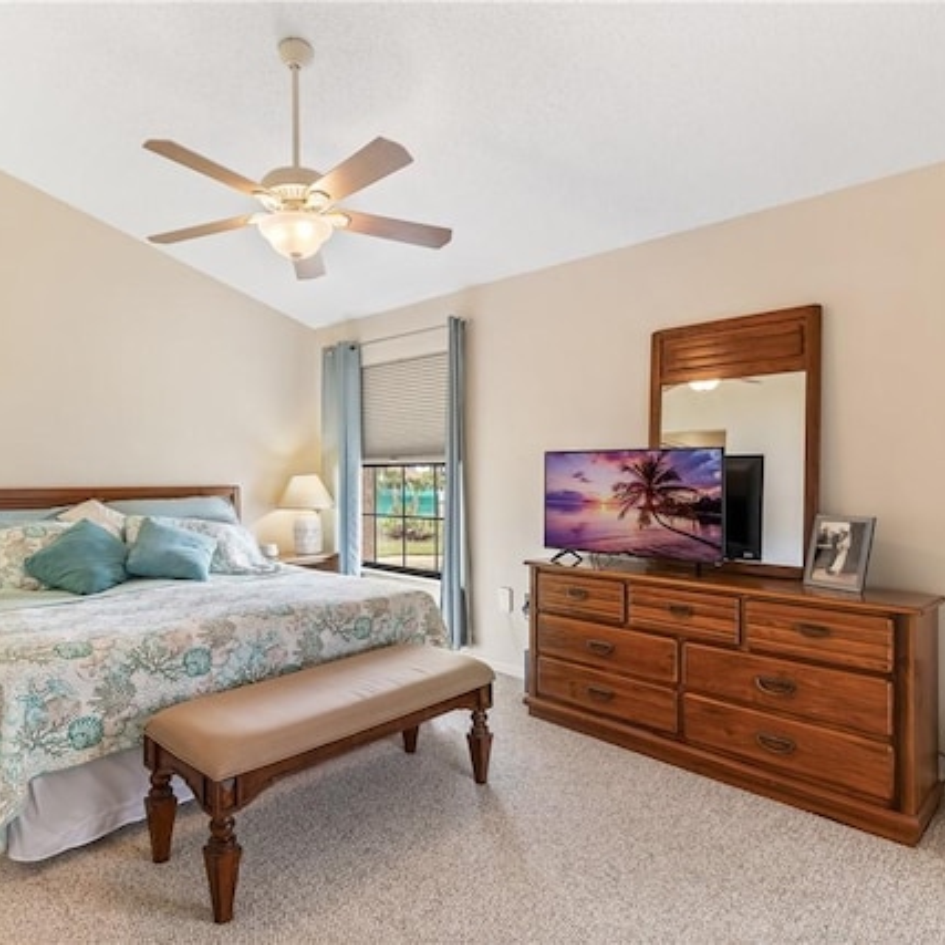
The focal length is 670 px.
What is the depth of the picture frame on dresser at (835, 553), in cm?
270.7
